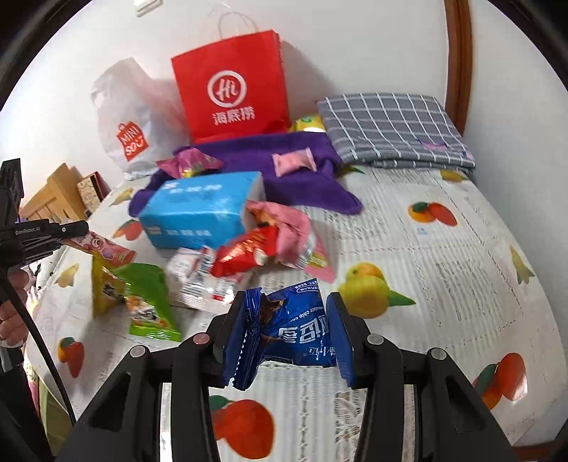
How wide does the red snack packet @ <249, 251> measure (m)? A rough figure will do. That'd be about 0.03 m.
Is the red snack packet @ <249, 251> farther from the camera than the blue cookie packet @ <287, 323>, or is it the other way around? Looks like the red snack packet.
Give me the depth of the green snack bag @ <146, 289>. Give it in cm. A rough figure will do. The camera is 17 cm from the green snack bag @ <146, 289>.
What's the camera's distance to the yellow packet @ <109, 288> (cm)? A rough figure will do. Depth: 18 cm.
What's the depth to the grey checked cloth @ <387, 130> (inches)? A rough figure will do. About 15 in.
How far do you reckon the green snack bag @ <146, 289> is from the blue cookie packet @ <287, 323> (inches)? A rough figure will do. Just about 6 in.
